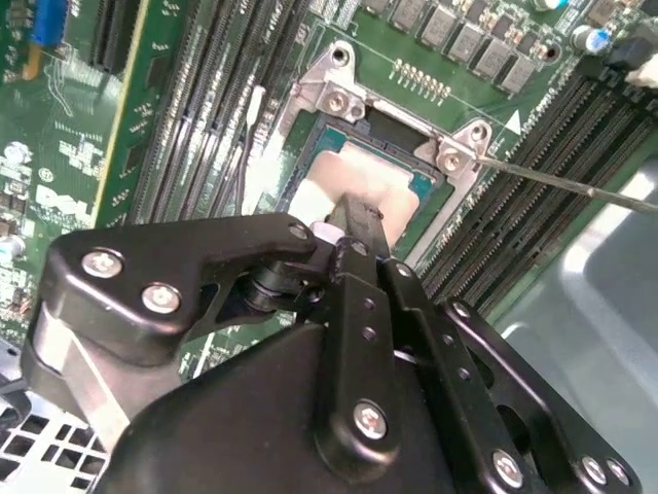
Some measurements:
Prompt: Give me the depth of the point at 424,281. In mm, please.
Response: About 179 mm.

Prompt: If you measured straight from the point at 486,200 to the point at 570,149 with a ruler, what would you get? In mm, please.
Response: About 34 mm apart.

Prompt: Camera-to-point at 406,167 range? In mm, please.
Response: I'd estimate 149 mm.

